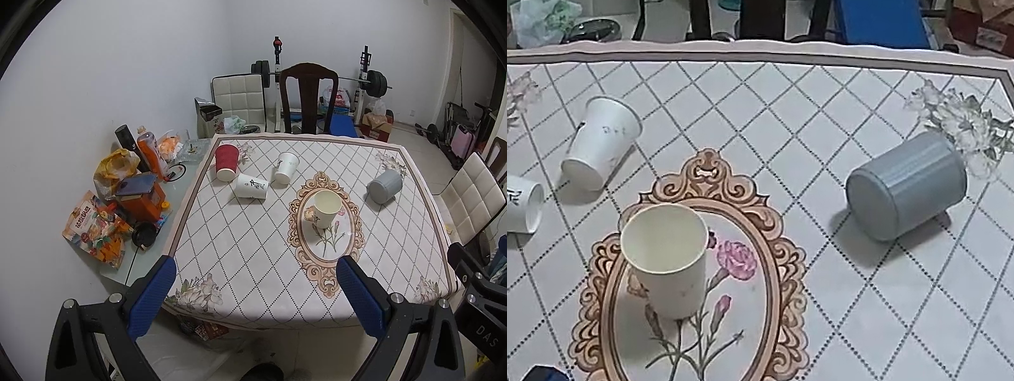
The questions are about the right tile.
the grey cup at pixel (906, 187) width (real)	7.9 centimeters
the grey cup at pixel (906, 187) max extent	12.6 centimeters
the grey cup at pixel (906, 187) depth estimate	54.1 centimeters
